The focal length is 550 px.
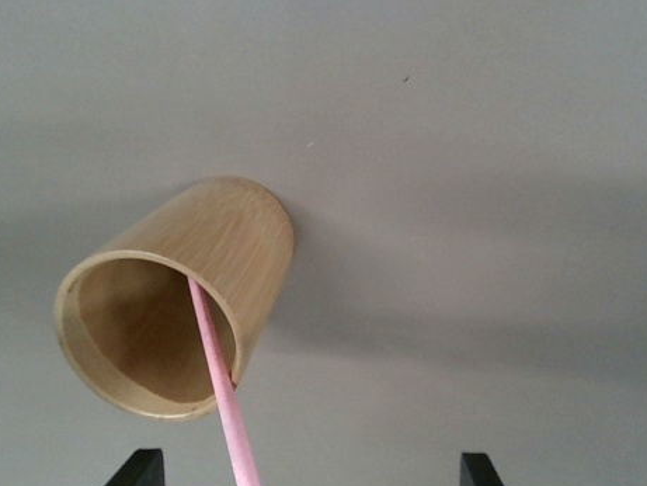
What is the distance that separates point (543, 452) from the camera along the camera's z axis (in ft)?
1.25

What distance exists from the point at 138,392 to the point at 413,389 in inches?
7.68

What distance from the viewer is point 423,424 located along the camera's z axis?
0.38 meters

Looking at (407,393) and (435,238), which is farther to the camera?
(407,393)

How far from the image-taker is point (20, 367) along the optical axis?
40.1 centimetres

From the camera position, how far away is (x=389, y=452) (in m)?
0.39

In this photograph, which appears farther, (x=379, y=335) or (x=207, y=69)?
(x=379, y=335)

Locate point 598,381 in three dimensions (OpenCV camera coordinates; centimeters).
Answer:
(18.8, 9.4, 35.5)

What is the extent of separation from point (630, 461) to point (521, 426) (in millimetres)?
88

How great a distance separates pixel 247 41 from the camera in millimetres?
305

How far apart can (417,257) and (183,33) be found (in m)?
0.19

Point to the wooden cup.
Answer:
[181, 290]

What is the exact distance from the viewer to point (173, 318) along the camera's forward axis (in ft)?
0.98

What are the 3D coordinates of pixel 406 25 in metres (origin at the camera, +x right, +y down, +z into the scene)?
(0.045, -0.116, 0.294)

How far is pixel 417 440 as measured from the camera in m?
0.39

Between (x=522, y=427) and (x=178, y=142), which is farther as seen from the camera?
(x=522, y=427)

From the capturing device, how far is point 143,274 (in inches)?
11.38

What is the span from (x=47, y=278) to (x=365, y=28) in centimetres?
26.2

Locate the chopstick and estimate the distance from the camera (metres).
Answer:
[242, 474], 0.196 metres
